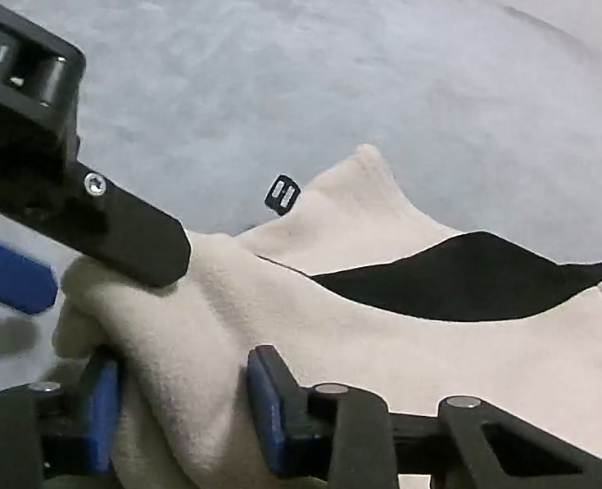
[INFO] distance from camera to the surface at (418, 280) (centimeters): 26
[INFO] distance from camera to the surface at (482, 364) (centimeters): 20
[INFO] distance from camera to the surface at (215, 400) (centimeters): 14
